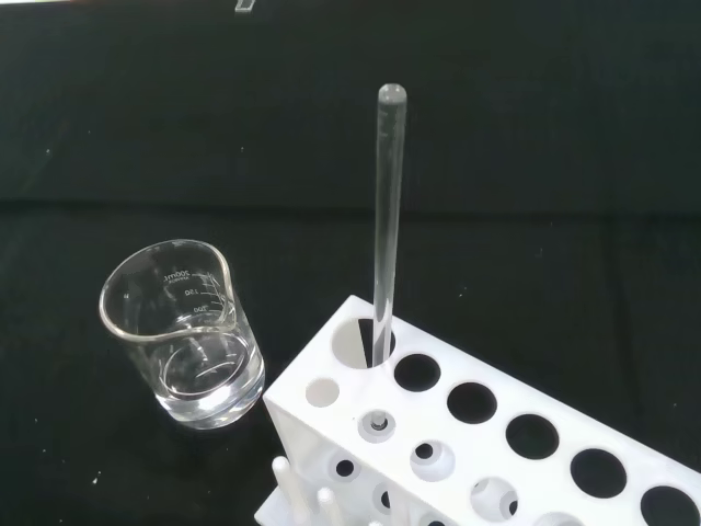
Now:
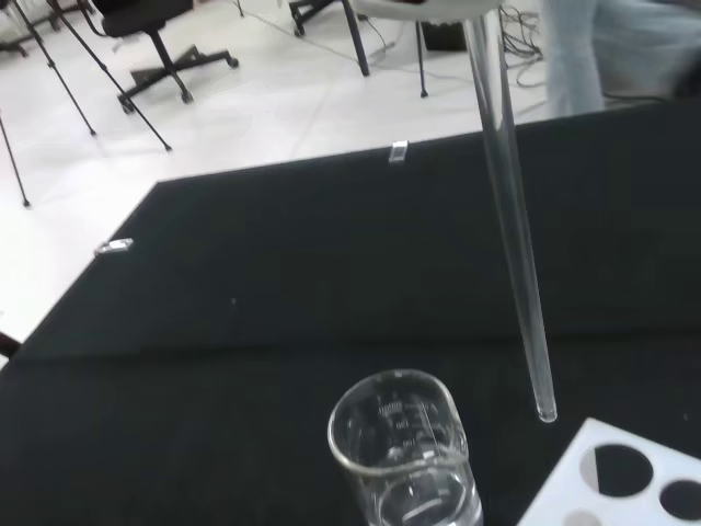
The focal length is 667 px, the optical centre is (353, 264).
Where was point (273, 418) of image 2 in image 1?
[75, 279]
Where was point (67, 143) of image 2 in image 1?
out of view
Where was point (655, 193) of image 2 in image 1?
[484, 74]
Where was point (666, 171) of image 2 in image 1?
[499, 52]
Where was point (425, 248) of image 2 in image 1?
[256, 112]
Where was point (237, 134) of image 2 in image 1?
out of view
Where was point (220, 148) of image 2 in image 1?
out of view
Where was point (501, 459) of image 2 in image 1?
[292, 326]
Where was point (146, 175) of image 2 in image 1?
out of view
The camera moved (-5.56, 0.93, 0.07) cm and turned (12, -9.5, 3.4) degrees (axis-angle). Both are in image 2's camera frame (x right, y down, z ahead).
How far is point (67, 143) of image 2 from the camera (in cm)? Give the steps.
Match in image 1: out of view, so can't triangulate
Estimated depth ~ 344.4 cm
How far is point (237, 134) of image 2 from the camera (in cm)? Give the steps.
Match in image 1: out of view, so can't triangulate
Estimated depth ~ 293.0 cm
